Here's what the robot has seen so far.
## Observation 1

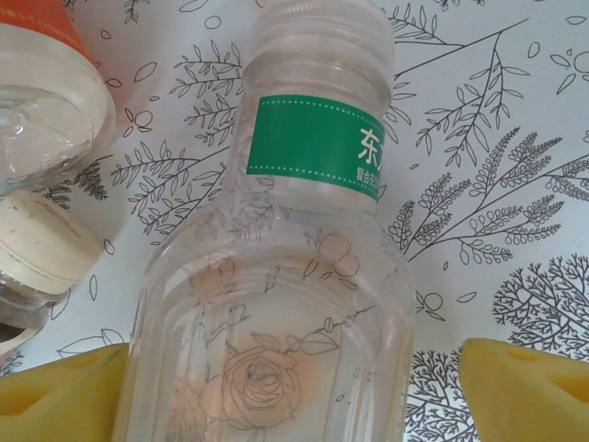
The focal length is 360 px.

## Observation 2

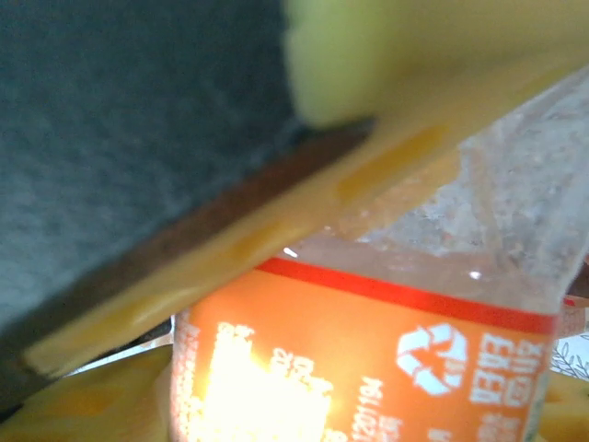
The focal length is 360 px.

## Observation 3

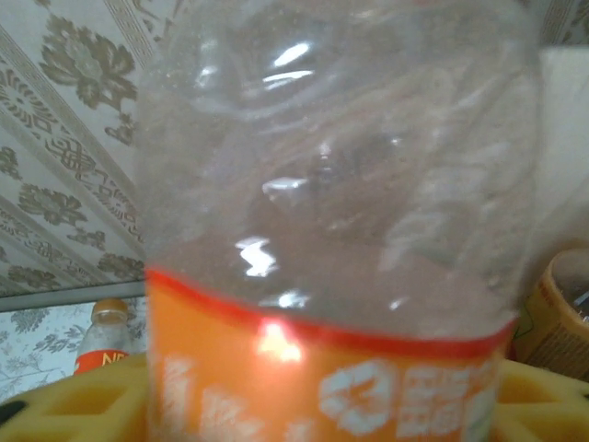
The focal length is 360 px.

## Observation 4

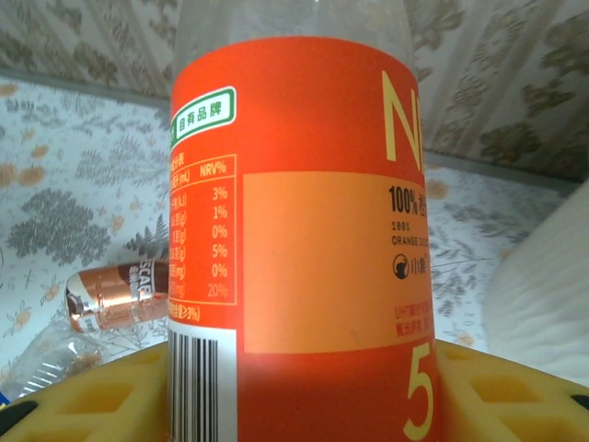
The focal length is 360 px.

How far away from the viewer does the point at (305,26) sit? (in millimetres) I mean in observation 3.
162 mm

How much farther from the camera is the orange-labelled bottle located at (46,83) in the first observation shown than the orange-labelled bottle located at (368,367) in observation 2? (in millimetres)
35 mm

